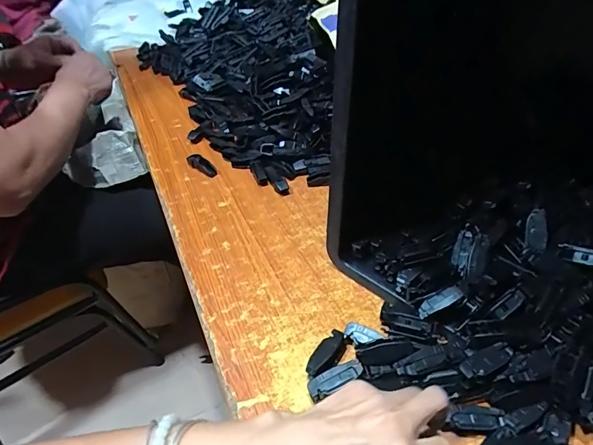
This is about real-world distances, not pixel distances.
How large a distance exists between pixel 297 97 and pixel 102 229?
1.368 ft

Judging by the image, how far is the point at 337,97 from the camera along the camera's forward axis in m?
0.315

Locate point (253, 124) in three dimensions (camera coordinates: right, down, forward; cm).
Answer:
(-6.5, -14.9, 62.2)

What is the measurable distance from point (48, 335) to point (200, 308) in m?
0.515

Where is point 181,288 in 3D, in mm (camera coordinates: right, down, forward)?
(-289, 166, 1032)

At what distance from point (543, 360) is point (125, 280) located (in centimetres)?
85.3

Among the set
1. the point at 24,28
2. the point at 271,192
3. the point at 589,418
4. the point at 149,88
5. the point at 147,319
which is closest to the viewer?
the point at 589,418

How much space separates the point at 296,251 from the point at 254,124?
244mm

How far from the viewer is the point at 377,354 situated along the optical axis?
35.2 centimetres

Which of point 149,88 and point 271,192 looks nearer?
point 271,192

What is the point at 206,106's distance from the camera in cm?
68.5

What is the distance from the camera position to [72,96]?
648 millimetres

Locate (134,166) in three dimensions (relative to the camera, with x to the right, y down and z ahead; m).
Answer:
(-0.288, -0.099, 0.729)

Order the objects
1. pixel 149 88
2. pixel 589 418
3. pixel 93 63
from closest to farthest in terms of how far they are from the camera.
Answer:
pixel 589 418 → pixel 93 63 → pixel 149 88

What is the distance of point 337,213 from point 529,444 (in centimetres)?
23.4

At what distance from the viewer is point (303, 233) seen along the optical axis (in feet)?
1.614

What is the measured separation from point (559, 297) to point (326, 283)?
0.699ft

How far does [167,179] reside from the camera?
56.8 cm

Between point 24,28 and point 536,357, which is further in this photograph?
point 24,28

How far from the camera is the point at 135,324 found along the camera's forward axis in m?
0.861

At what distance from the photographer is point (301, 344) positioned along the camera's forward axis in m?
0.386

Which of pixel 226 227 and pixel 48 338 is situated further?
pixel 48 338

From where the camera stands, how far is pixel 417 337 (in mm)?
358
